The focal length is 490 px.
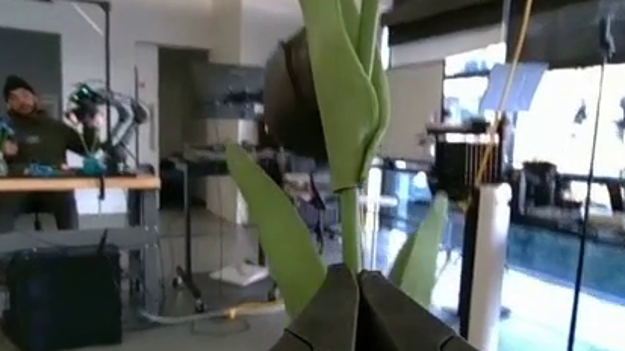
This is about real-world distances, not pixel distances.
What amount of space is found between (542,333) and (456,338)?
3107mm

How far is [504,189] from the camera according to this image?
2.095 meters

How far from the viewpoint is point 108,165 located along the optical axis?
109.70 inches

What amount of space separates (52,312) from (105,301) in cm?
25.4

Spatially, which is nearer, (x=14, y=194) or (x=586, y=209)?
(x=586, y=209)

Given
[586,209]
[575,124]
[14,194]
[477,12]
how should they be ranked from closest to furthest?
[586,209]
[14,194]
[575,124]
[477,12]

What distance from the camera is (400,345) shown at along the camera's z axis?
0.227ft

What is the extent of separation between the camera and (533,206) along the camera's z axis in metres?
2.278

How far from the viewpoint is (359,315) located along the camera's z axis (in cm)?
8.5

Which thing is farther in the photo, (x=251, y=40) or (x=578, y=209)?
(x=251, y=40)

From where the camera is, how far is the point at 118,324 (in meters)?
2.606

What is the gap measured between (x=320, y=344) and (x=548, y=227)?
87.31 inches

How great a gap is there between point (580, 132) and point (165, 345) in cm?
296.2

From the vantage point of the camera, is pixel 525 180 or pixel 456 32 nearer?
pixel 525 180

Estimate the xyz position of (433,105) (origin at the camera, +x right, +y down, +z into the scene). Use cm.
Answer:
(95.1, -54.6, 388.2)

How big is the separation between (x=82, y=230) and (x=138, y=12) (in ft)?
8.977

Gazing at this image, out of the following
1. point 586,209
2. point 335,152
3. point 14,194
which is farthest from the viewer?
point 14,194

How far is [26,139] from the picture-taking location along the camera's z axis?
2623mm

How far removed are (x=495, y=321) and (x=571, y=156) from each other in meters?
1.689

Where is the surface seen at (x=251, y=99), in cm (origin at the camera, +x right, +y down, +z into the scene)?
(-35.0, -43.8, 287.3)

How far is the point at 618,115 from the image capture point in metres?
3.184

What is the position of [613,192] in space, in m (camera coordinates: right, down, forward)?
(1.348, 0.080, 2.173)

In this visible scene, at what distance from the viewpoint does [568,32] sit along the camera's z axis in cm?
348.4
